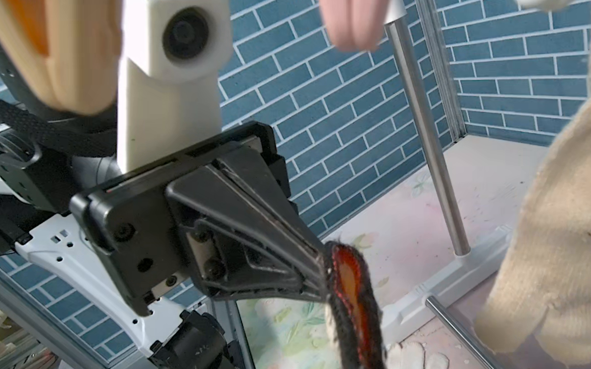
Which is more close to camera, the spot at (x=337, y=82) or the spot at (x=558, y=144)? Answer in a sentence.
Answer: The spot at (x=558, y=144) is closer.
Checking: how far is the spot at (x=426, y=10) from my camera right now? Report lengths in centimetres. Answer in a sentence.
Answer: That's 80.8 cm.
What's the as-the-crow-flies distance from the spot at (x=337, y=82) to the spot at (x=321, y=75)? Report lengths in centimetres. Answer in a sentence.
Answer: It's about 4.1 cm.
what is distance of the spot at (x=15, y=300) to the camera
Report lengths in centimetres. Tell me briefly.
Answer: About 70.4 cm.
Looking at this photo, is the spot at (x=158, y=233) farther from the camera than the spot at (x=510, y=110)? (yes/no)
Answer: no
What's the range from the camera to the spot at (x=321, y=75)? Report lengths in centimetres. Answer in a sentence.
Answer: It's 79.0 cm away.
